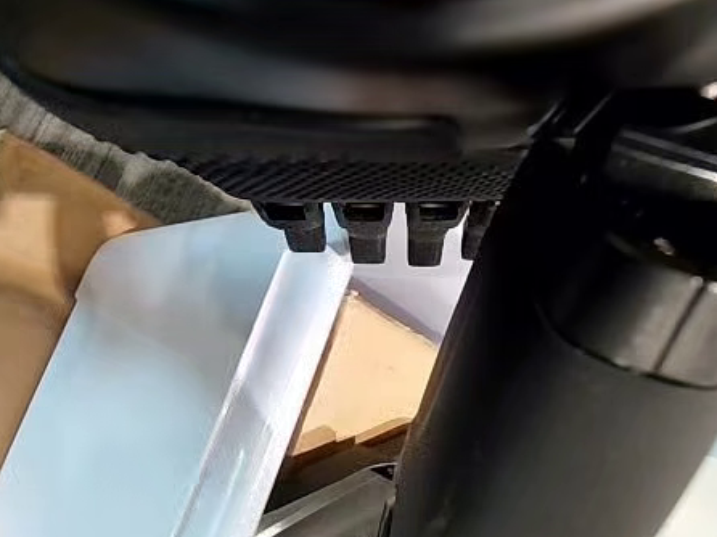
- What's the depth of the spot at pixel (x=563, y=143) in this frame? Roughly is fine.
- around 57 millimeters
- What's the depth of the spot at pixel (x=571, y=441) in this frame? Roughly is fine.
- around 58 millimeters
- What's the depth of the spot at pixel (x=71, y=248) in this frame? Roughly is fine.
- around 445 millimeters
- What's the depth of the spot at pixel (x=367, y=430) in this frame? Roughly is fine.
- around 401 millimeters
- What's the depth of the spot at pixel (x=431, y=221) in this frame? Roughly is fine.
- around 127 millimeters
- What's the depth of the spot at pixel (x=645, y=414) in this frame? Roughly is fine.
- around 54 millimeters
